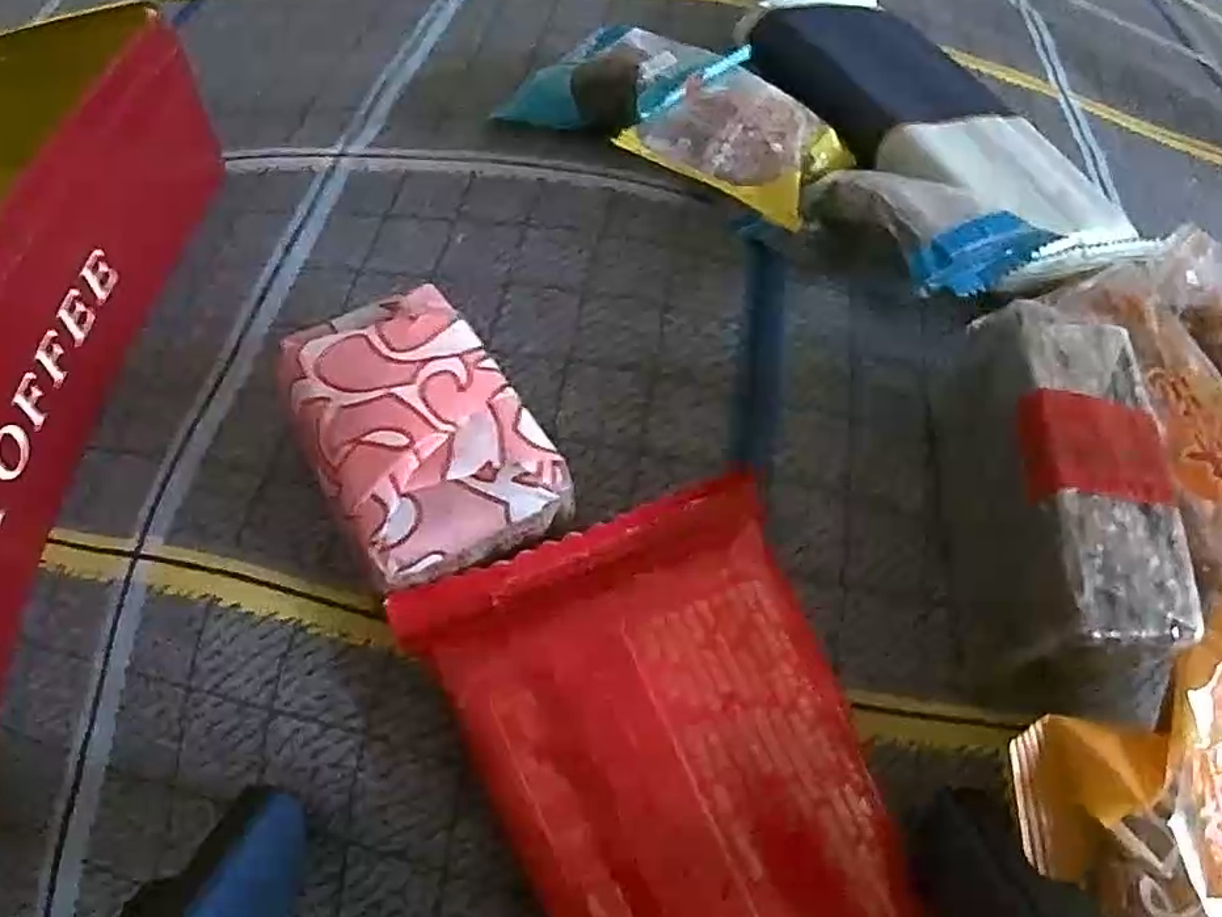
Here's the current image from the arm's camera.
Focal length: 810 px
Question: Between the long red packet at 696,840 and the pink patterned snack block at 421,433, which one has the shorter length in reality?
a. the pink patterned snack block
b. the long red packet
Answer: a

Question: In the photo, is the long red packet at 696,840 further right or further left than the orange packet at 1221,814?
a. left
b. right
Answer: a

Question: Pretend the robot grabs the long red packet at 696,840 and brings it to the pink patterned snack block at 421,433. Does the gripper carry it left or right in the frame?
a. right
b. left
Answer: b

